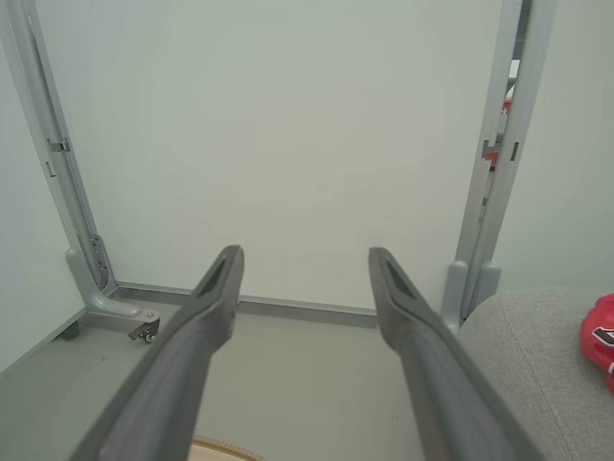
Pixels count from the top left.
If I'm looking through this camera, how far away is the surface at (146, 186) (centimeters)? Answer in JSON. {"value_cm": 74.8}
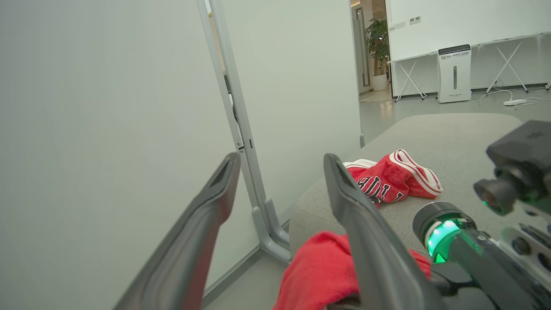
If I'm looking through this camera, how far away is the surface at (292, 100) (centimeters)? Answer in JSON. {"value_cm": 90.9}
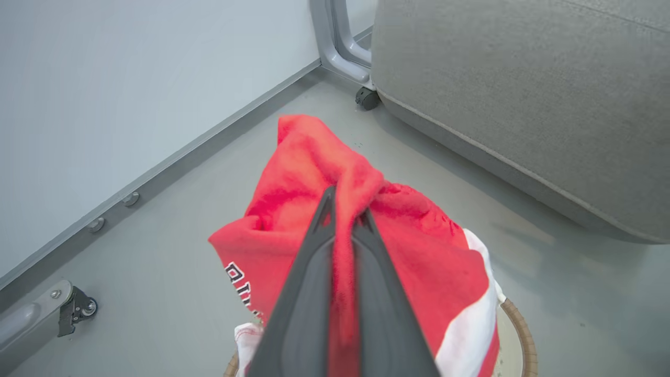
If I'm looking through this camera, how far away is the surface at (170, 175) (centimeters)? Answer in JSON. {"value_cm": 59.1}
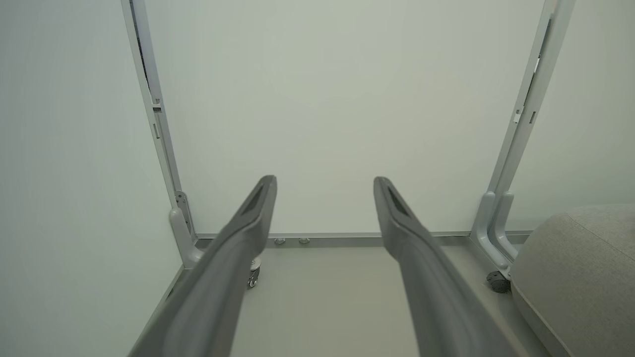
If I'm looking through this camera, how far away is the surface at (545, 40) (centimeters)? Answer in JSON. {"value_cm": 57.9}
